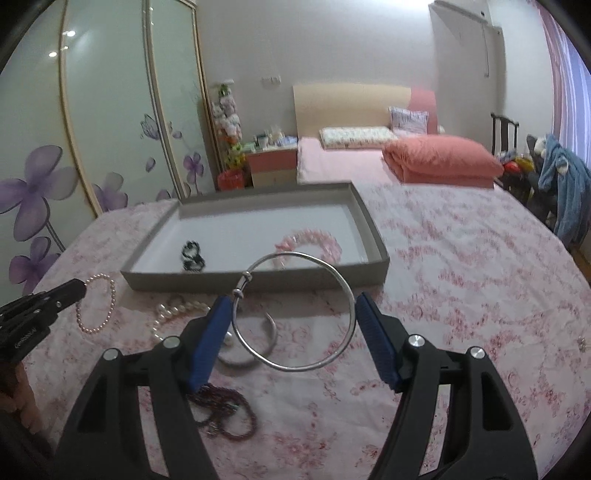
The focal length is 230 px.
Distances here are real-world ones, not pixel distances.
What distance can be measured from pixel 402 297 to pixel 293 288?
0.378 feet

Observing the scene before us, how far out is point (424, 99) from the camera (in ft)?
5.578

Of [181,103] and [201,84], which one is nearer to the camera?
[181,103]

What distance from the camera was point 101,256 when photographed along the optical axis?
33.0 cm

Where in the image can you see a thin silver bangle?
[296, 310]

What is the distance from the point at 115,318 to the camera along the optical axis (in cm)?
21.1

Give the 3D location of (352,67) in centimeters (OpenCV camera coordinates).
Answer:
(56.4, -166.9, 166.5)

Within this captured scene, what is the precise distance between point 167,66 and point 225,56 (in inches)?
28.91

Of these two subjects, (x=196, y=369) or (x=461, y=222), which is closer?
(x=196, y=369)

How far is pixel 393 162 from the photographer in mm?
1290

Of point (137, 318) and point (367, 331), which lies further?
point (137, 318)

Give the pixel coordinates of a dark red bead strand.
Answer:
[225, 410]

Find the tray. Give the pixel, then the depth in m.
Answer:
[259,279], 0.223 m

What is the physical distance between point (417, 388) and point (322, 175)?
1344 mm

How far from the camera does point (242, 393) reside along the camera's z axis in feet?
0.488

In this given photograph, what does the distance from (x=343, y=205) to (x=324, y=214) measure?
43mm

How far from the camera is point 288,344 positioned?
0.608 feet

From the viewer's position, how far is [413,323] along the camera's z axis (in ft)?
0.600

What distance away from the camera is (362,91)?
175.3cm

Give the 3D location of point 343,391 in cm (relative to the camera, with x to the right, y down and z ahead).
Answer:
(3.8, 11.6, 14.4)
